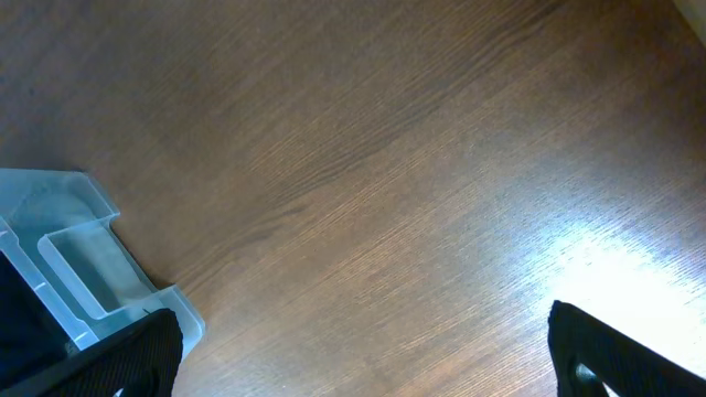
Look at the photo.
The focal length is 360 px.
**Question:** Could you check which is nearer to the camera, the spot at (441, 55) or the spot at (221, 279)?
(A) the spot at (221, 279)
(B) the spot at (441, 55)
**Answer:** (B) the spot at (441, 55)

**Question:** Checking: how far is the spot at (396, 283) from my camera right now?
(A) 51 inches
(B) 94 inches
(C) 27 inches
(D) 15 inches
**Answer:** (D) 15 inches

**Question:** The spot at (639, 315) and the spot at (396, 283): distance?
(A) 15 inches
(B) 9 inches
**Answer:** (B) 9 inches

